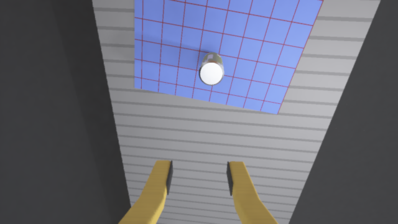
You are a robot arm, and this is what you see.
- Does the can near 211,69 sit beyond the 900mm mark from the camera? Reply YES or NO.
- NO
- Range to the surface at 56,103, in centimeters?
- 59.8cm
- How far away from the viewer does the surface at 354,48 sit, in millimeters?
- 446mm
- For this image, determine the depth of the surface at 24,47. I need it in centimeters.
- 48.4cm
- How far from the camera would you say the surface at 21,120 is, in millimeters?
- 489mm
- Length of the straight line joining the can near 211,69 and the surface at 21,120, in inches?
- 21.2in
